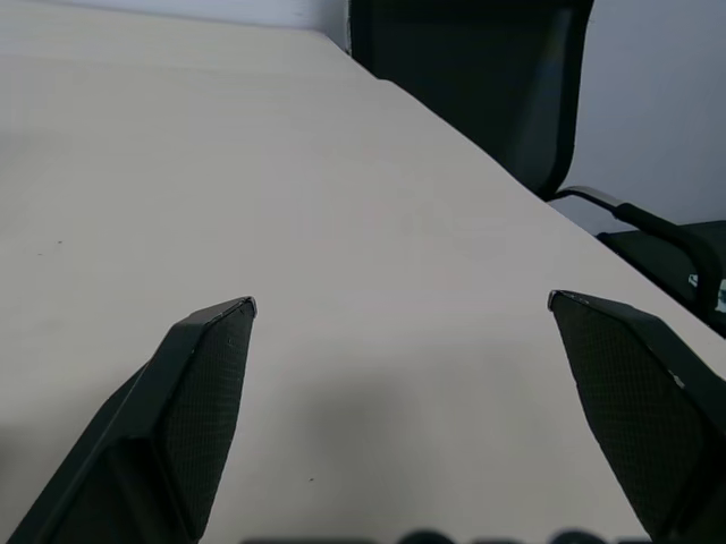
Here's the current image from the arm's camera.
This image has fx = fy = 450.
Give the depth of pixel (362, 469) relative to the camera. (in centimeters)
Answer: 11.8 cm
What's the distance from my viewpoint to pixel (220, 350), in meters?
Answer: 0.081 m
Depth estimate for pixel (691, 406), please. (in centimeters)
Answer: 6.1 cm
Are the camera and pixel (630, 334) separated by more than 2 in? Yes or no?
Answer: yes
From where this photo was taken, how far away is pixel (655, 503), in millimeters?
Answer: 69 mm
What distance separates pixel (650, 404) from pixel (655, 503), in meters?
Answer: 0.016 m
